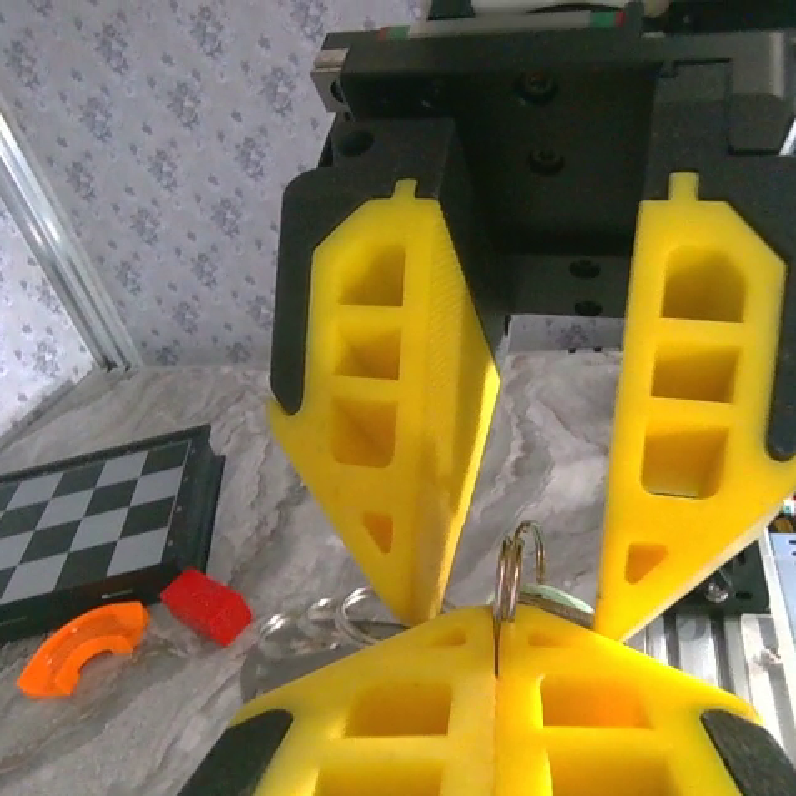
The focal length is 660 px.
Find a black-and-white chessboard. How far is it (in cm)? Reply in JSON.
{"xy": [52, 542], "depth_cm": 52.7}
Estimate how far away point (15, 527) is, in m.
0.551
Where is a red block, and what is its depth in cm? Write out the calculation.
Position in the image: (207, 606)
Endpoints: (193, 628), (219, 585)
Size in the image = √((219 − 193)² + (628 − 585)²) = 50 px
Actual size ≈ 3.4 cm
Distance from the camera = focal length × actual size ÷ size in the image = 660 × 3.4 ÷ 50 = 44.9 cm
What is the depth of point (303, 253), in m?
0.101
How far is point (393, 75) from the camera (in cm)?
10.4
